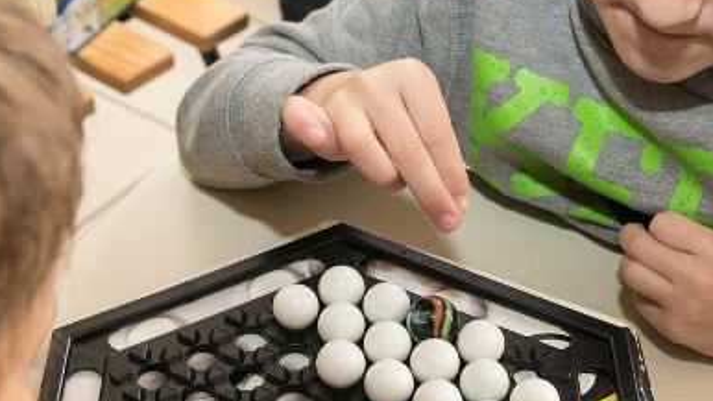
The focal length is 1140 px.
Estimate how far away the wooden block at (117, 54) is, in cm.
172.3
